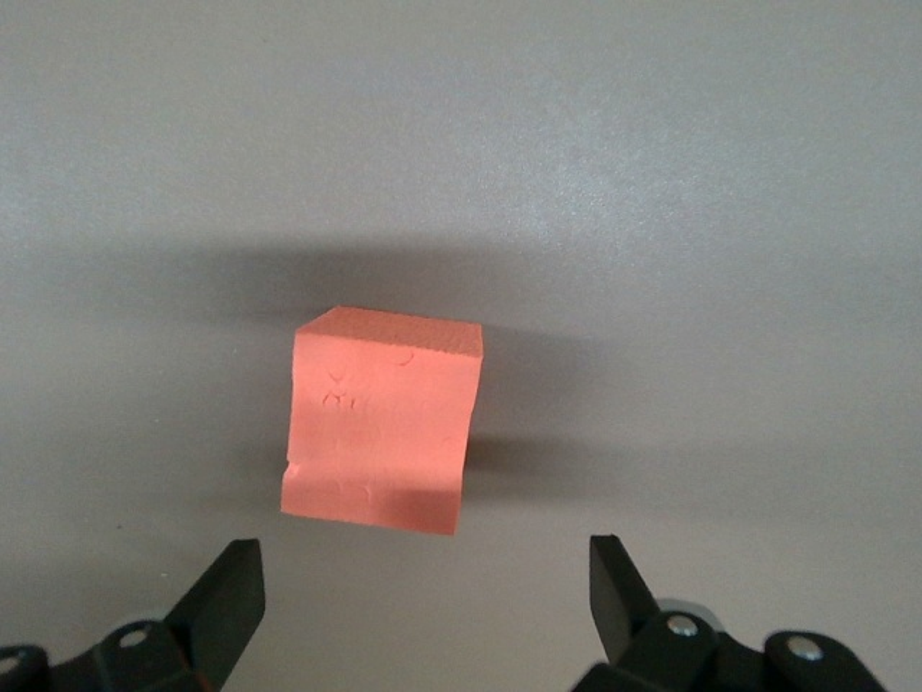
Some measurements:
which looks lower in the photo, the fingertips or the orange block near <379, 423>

the fingertips

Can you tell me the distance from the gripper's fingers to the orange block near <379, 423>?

about 4.3 centimetres

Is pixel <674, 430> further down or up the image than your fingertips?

up

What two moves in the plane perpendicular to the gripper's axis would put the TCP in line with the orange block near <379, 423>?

1.7 centimetres to the left, 3.3 centimetres up

